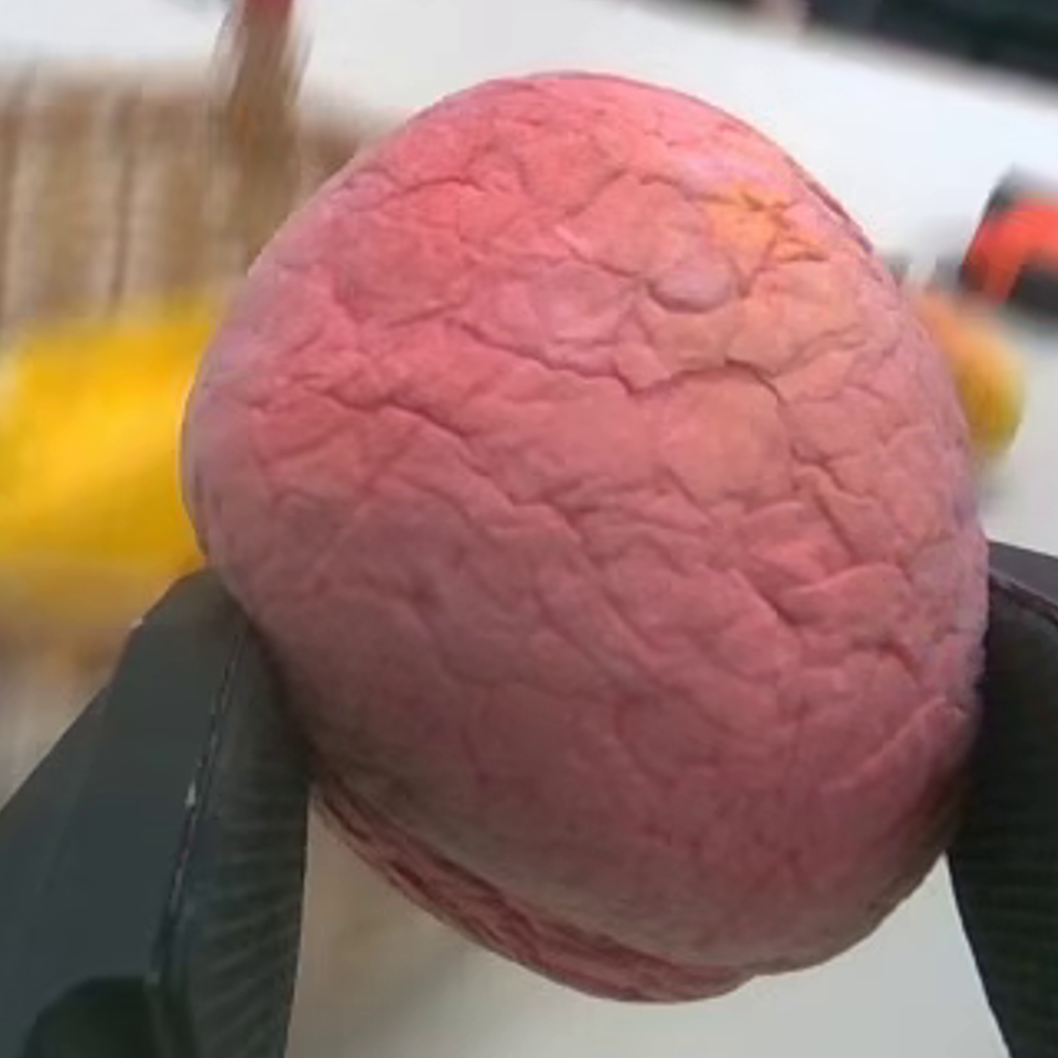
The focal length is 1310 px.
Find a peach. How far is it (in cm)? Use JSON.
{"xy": [600, 520], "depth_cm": 7.3}
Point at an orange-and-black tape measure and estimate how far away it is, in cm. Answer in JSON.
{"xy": [1046, 246], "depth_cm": 50.7}
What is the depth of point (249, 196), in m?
0.359
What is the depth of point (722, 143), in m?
0.086
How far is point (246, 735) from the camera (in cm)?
7.4
